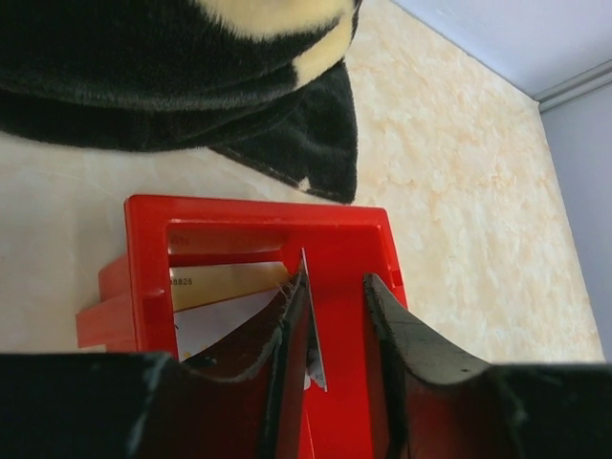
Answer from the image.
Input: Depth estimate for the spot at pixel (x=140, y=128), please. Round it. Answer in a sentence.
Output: From where the picture was taken, the spot at pixel (x=140, y=128) is about 19 cm away.
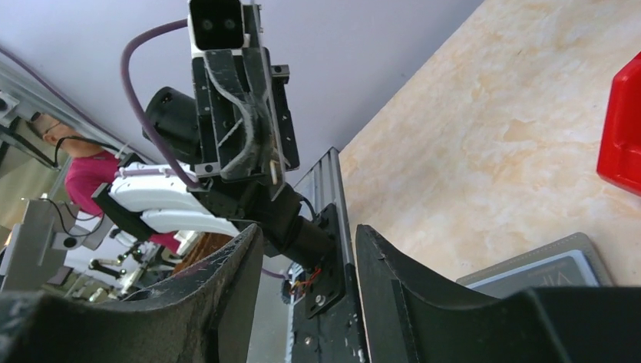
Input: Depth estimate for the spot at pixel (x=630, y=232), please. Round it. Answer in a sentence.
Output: From where the picture was taken, the spot at pixel (x=630, y=232) is about 21 cm away.
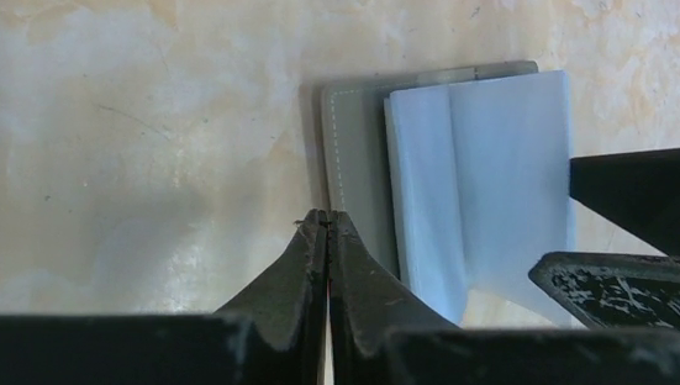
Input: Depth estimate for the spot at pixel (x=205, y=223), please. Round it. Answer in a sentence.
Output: From where the picture was taken, the spot at pixel (x=205, y=223) is about 17 cm away.
